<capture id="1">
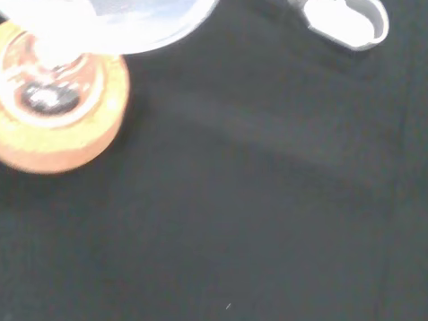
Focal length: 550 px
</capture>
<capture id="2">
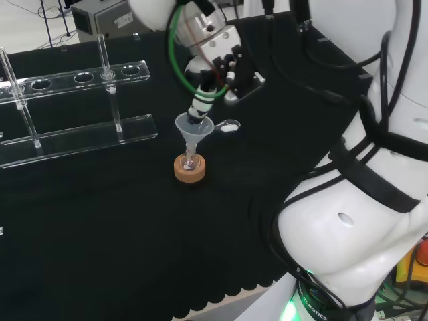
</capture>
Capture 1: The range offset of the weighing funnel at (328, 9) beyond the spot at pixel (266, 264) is 65 millimetres.
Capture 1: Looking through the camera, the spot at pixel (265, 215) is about 319 millimetres away.
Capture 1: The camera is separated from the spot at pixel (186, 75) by 335 millimetres.
